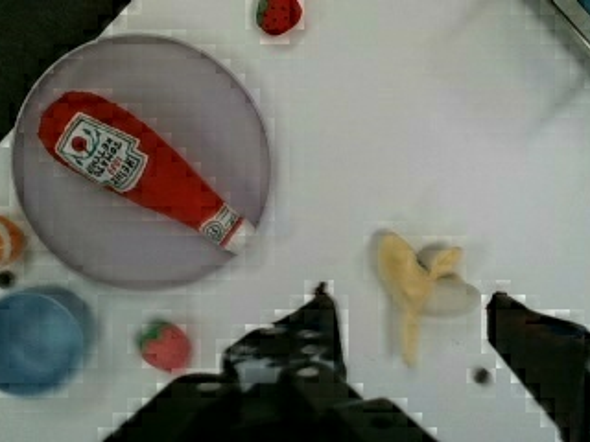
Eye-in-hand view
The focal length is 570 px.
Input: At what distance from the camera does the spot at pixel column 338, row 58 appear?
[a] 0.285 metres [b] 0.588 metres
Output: [b] 0.588 metres
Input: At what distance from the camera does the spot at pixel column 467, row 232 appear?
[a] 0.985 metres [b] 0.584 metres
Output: [b] 0.584 metres
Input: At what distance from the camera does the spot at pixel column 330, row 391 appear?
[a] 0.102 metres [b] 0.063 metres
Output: [a] 0.102 metres
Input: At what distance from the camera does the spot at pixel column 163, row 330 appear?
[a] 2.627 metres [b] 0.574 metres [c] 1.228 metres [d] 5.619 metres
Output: [b] 0.574 metres
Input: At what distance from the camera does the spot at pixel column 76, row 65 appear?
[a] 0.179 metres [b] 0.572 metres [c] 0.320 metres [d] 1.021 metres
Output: [b] 0.572 metres
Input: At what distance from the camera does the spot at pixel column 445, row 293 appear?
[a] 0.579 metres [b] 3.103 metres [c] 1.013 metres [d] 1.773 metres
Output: [a] 0.579 metres
